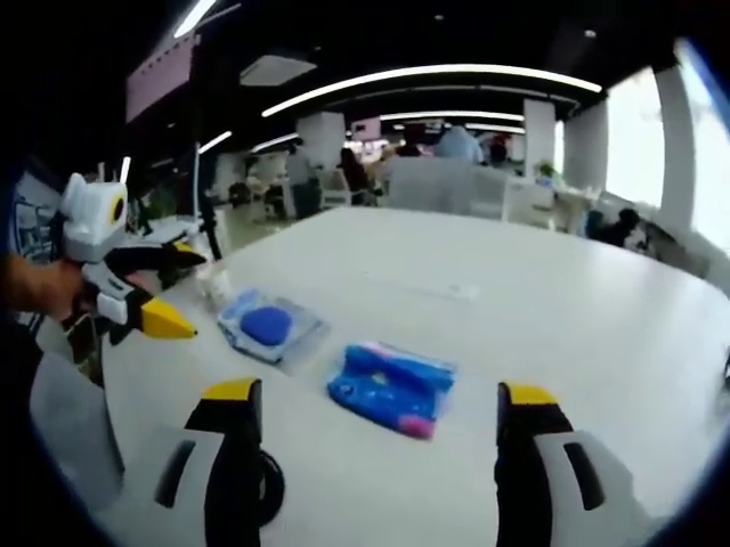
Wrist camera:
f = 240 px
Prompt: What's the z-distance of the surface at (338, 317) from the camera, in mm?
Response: From the viewpoint of this photo, the surface at (338, 317) is 396 mm away.

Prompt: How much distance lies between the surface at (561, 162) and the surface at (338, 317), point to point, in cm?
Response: Taking depth into account, the surface at (561, 162) and the surface at (338, 317) are 638.2 cm apart.

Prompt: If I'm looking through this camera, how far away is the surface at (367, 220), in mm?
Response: Relative to the camera, the surface at (367, 220) sits at a depth of 915 mm.

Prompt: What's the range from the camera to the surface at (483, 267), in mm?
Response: The surface at (483, 267) lies at roughly 518 mm from the camera.

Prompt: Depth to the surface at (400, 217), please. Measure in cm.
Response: The camera is separated from the surface at (400, 217) by 93.5 cm.

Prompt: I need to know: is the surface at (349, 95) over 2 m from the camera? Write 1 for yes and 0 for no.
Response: 1

